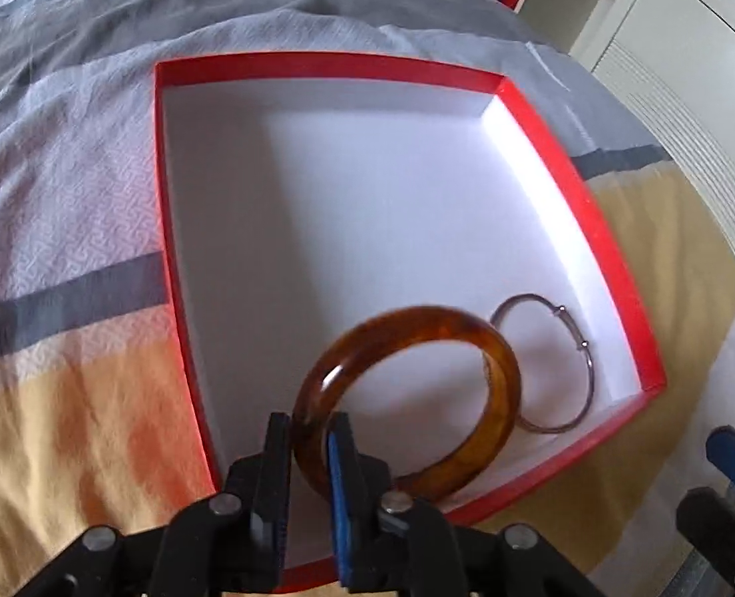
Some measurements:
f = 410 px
The depth of the point at <285, 56> is 16.8 cm.
The depth of the point at <502, 470> is 14.9 cm.
The distance between the camera and the point at <652, 387> comes out to 16.9 cm.
The scene depth at the point at <227, 262> is 15.4 cm.
The depth of the point at <538, 245> is 22.1 cm.
As the crow flies, the point at <285, 56> to the point at <295, 393> is 15.2 cm.
Seen from the camera, the point at <139, 27> lies further off than the point at <295, 393> by about 8.0 cm.
From the point at <652, 387> to the point at <502, 470> it is 9.8 cm.
